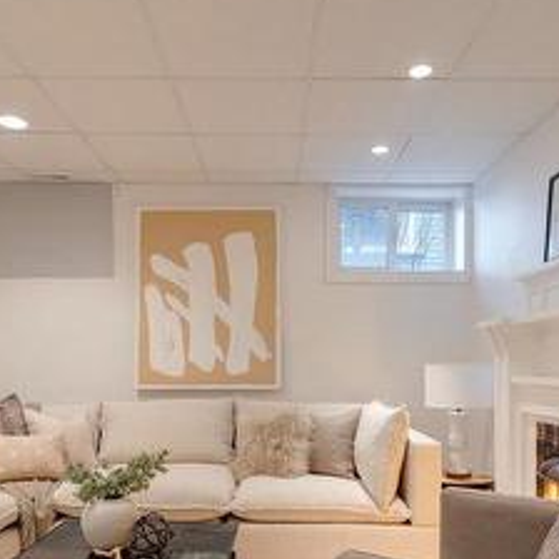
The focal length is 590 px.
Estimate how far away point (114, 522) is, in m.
2.213
